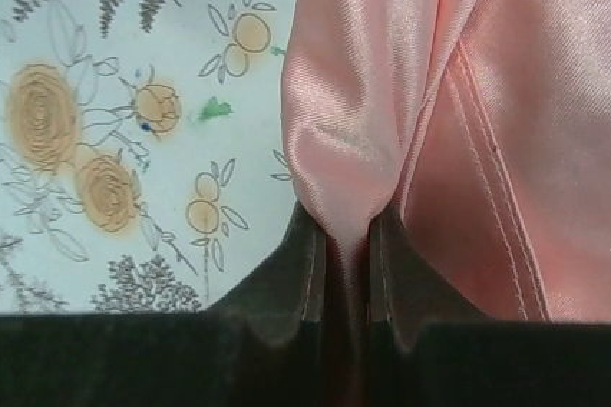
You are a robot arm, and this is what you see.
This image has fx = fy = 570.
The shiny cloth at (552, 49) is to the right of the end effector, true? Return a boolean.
true

